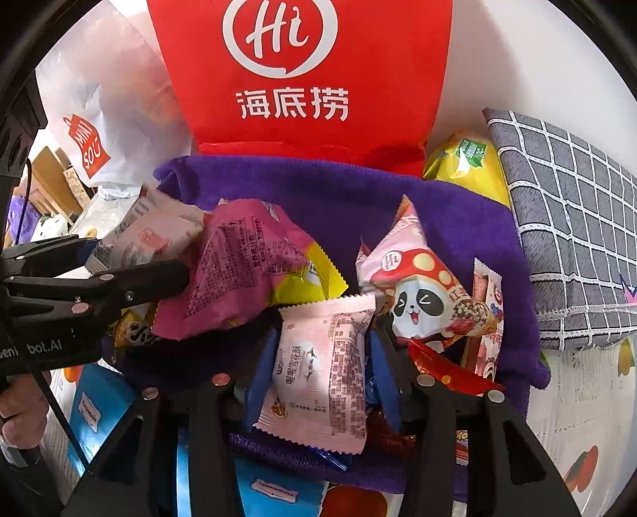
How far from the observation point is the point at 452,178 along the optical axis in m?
0.18

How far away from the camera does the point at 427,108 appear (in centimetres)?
13.4

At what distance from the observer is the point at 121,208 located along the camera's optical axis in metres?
0.24

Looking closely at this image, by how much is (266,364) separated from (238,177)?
18.7 cm

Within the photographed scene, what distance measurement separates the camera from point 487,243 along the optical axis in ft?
0.52

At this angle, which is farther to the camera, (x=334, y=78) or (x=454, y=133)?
(x=454, y=133)

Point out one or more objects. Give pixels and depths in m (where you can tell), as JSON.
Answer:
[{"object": "magenta bag", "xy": [239, 271], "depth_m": 0.120}, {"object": "panda packet", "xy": [422, 294], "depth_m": 0.106}, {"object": "pink pillow packet", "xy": [322, 370], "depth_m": 0.099}, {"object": "white shopping bag", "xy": [103, 119]}, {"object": "grey checked cloth", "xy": [565, 223]}]

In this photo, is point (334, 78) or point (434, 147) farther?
point (434, 147)

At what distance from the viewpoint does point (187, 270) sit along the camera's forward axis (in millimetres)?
110

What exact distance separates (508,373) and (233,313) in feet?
0.54

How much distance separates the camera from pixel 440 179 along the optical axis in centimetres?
18.6

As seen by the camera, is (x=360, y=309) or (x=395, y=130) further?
(x=395, y=130)

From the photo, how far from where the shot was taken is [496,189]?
165mm

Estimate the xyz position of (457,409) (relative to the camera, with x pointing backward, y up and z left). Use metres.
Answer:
(-0.063, -0.046, -0.045)

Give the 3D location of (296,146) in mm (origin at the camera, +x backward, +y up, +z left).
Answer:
(-190, 106, 23)

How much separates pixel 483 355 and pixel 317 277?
102 mm

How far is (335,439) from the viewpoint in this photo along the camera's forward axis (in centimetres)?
8.5

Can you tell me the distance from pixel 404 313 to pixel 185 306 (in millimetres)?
108
